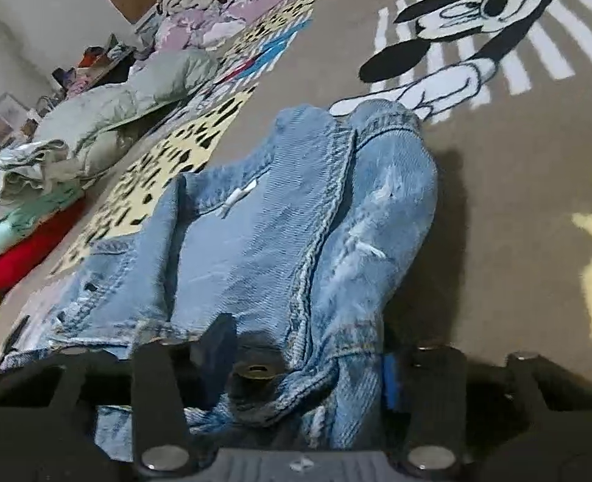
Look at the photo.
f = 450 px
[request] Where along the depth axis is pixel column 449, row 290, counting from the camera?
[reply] That's 14.8 cm.
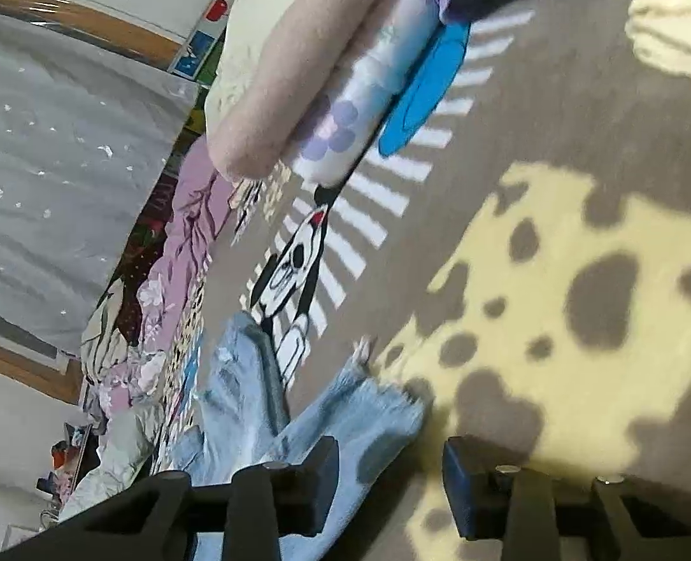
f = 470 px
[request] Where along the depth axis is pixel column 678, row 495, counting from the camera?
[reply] That's 7.8 cm.
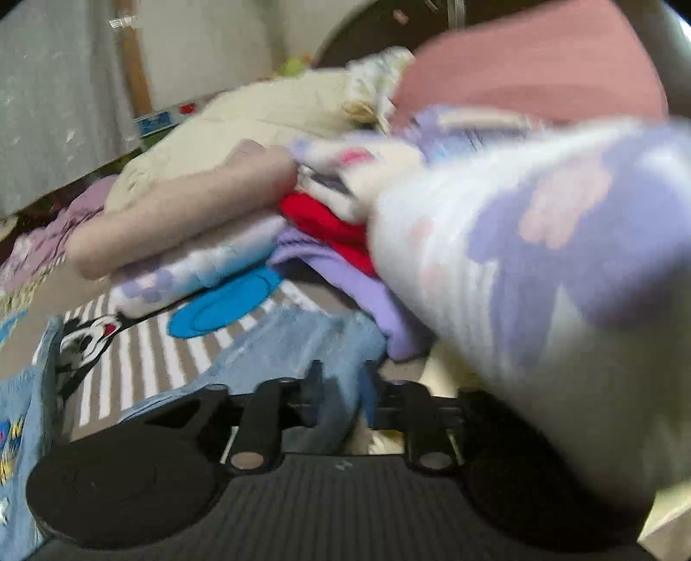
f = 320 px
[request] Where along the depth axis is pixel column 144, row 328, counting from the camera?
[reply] That's 24.6 cm.
